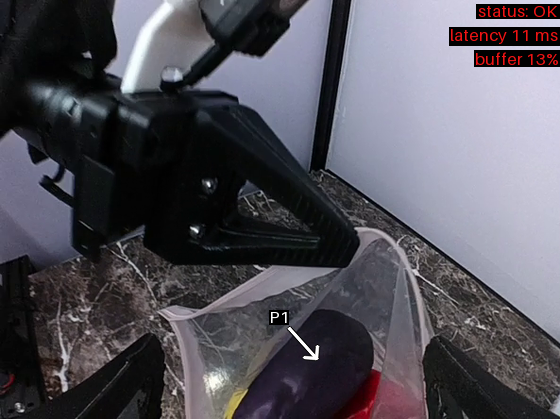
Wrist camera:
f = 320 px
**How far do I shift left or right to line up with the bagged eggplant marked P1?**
right 1.5 centimetres

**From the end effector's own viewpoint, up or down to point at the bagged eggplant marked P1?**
down

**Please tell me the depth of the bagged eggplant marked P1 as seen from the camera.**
around 19.5 centimetres

